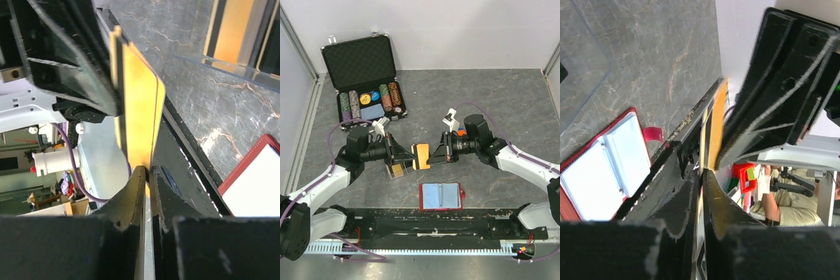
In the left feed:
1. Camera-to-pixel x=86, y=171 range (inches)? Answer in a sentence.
It's roughly 35.8 in from the lens.
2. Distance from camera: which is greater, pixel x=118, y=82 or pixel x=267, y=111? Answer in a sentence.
Pixel x=267, y=111 is deeper.
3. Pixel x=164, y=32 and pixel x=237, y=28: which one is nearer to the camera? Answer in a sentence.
Pixel x=237, y=28 is nearer.
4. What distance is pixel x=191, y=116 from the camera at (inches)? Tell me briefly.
Roughly 14.1 in from the viewpoint.
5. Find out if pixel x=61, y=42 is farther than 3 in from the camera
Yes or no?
yes
